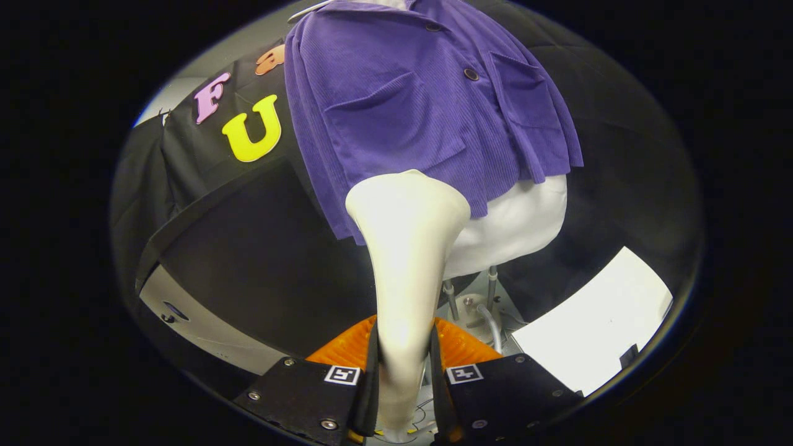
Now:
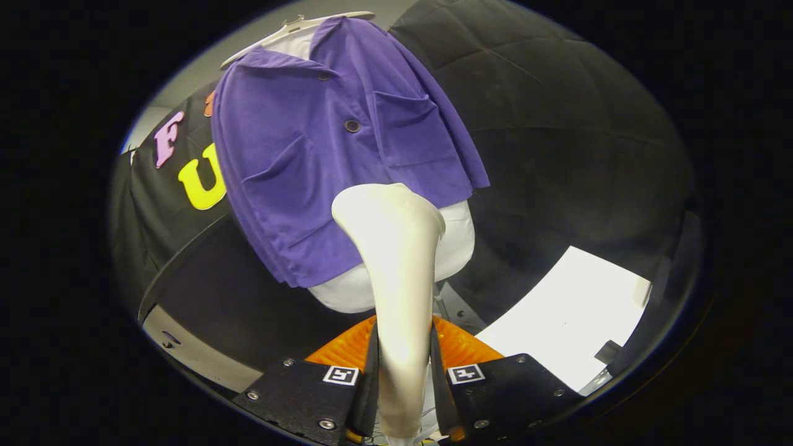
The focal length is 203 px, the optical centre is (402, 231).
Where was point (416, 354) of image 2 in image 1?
moved
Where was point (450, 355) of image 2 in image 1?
on the gripper
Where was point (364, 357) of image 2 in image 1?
on the gripper
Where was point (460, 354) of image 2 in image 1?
on the gripper
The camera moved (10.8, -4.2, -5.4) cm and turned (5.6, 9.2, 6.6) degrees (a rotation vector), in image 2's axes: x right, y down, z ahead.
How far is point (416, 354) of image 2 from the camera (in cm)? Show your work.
Same point in image 1: it moved, so can't triangulate
Depth ~ 9.8 cm
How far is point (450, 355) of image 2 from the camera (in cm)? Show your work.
Same point in image 1: it moves with the camera, so can't triangulate
Depth ~ 8.4 cm
